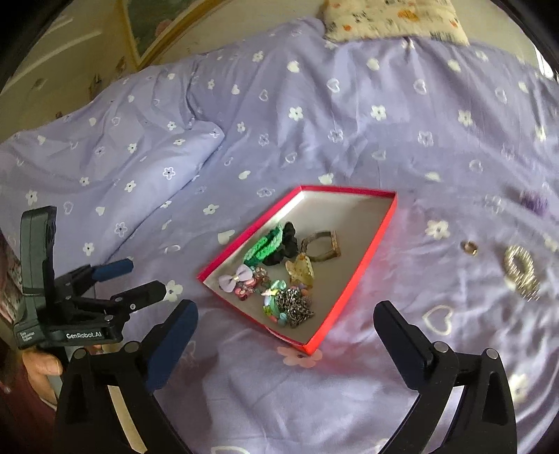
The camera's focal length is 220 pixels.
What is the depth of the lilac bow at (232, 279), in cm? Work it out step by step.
True size ≈ 4.9 cm
Edge pixels: (220, 287), (251, 269)
Size in the image = √((251 − 220)² + (287 − 269)²) = 36 px
Depth = focal length × true size ÷ size in the image = 220 × 4.9 ÷ 36 = 29.9 cm
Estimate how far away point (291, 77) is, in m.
0.495
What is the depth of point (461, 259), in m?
0.210
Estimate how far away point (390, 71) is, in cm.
38.5
